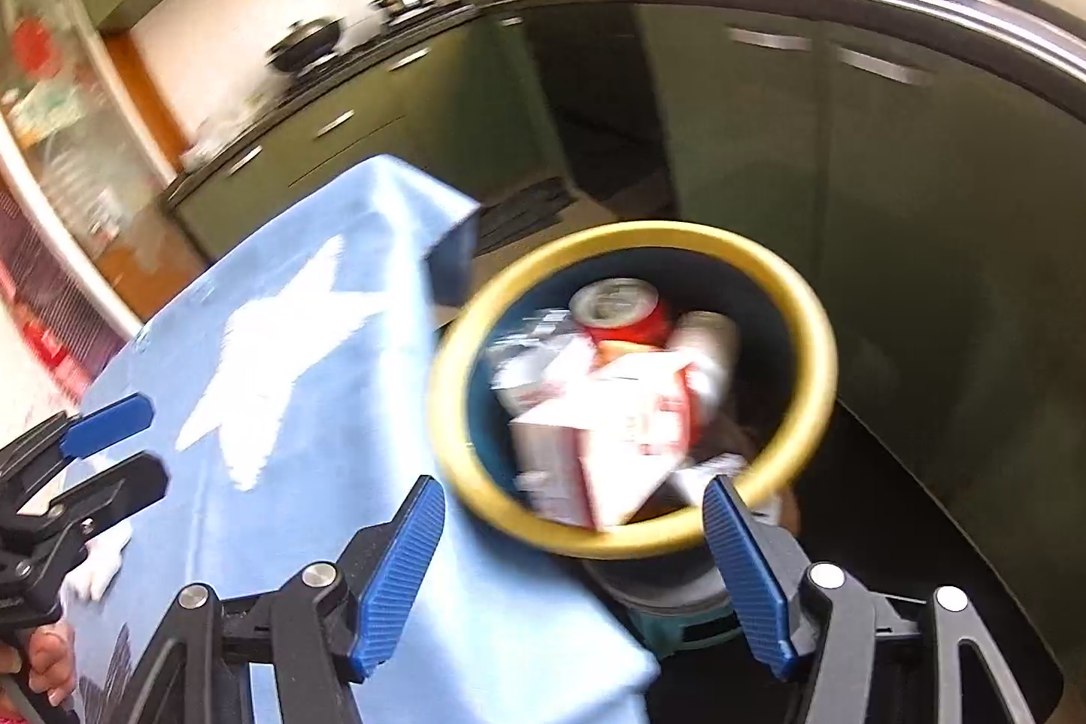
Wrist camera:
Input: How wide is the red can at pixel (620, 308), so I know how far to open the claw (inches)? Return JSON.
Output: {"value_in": 2.8}
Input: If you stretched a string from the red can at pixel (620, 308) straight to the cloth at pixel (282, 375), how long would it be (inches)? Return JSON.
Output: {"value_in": 9.2}
